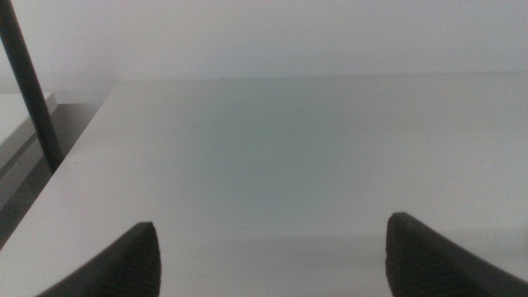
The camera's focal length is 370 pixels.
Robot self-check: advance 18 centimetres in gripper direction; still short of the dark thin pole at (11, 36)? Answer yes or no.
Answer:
Yes
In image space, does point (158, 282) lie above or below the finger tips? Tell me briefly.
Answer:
Point (158, 282) appears below the finger tips in the photo.
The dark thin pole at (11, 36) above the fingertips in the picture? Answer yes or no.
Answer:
Yes.
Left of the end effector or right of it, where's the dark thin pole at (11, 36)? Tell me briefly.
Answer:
With the gripper as reference, the dark thin pole at (11, 36) sits to the left.
